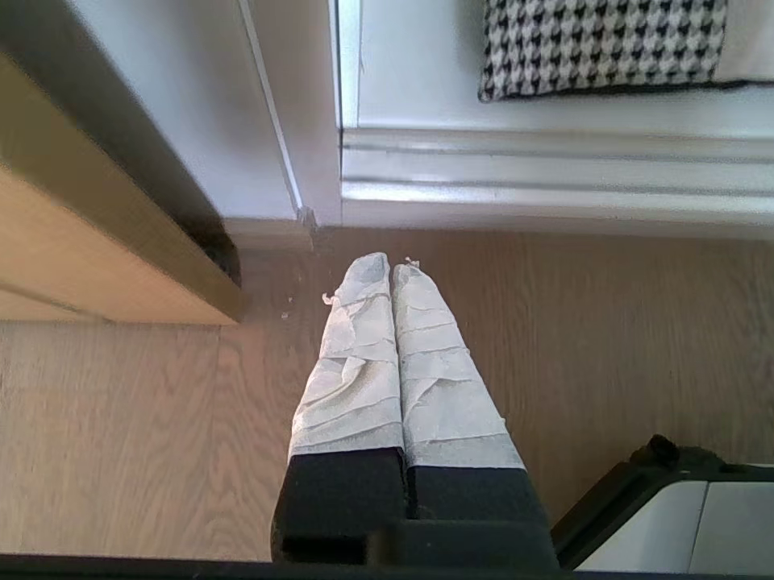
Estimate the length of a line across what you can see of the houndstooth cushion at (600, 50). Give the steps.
Real size ≈ 23.8 cm
Edge pixels: (485, 50), (719, 50)
Size in pixels = 719 - 485 = 234 px
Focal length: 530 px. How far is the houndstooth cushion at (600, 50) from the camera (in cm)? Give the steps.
Depth = focal length * real size / size in pixels = 530 * 23.8 / 234 = 53.9 cm
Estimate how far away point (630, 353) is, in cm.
66.1
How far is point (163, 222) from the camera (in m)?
0.38
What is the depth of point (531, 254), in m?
0.69
